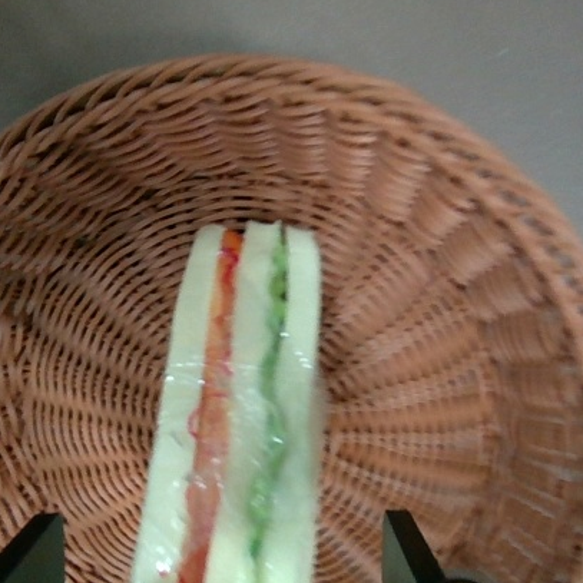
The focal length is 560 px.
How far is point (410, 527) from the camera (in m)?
0.135
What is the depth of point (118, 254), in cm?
24.0
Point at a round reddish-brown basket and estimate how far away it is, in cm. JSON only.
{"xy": [486, 411], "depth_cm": 23.7}
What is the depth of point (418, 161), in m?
0.189
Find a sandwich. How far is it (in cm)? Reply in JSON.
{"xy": [221, 569], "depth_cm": 15.0}
